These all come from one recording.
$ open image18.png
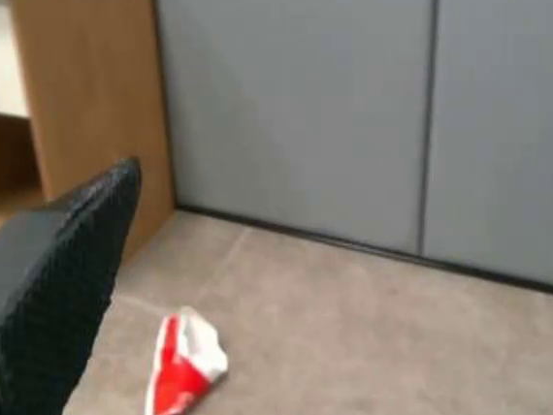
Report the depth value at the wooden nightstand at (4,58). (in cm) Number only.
73.7
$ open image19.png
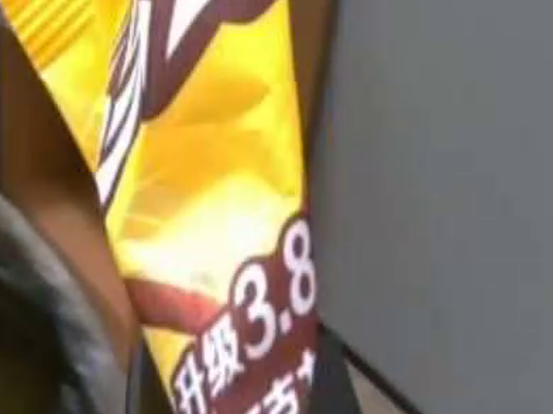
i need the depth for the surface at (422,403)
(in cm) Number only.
101.7
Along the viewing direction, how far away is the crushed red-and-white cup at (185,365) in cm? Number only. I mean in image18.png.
72.4
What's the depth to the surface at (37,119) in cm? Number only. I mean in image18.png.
76.3
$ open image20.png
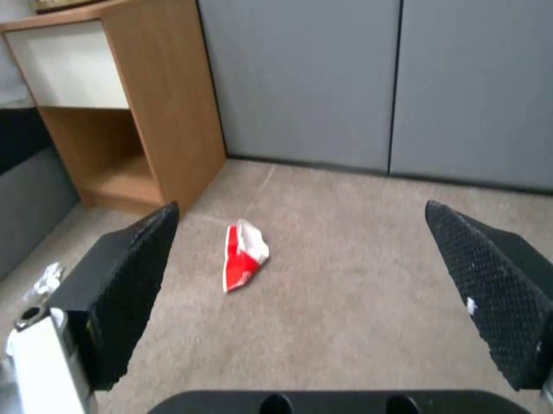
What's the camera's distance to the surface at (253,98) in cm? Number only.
90.6
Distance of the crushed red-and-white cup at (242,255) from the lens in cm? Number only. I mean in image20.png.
67.0
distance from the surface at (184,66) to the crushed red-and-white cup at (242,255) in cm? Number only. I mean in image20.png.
45.9
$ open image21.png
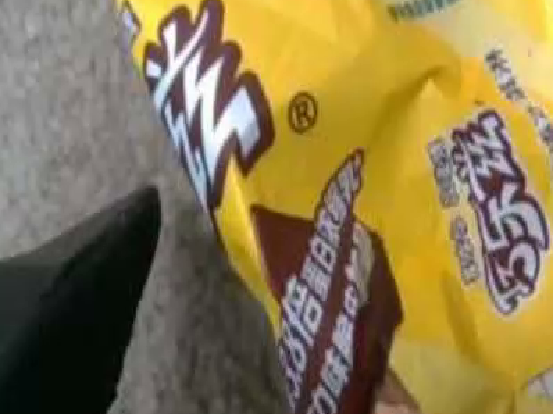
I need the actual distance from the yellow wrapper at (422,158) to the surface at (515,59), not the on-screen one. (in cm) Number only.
2.2
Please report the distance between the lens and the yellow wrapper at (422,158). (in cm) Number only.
10.0
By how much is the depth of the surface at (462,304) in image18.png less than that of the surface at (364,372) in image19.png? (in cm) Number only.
25.5
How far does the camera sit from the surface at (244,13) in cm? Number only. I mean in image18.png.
89.9
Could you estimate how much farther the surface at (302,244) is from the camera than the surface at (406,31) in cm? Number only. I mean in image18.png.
21.8
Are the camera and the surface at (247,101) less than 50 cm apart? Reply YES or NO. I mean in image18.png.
NO
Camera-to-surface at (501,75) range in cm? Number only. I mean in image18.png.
74.0
